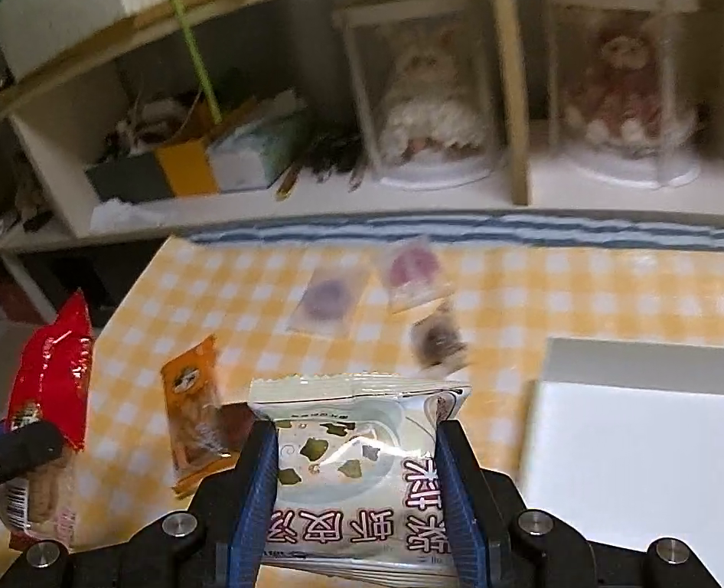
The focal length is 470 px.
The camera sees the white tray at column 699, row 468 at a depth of 23.0 cm.
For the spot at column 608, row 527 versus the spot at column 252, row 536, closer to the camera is the spot at column 252, row 536.
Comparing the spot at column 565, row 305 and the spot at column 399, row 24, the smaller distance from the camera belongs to the spot at column 565, row 305.
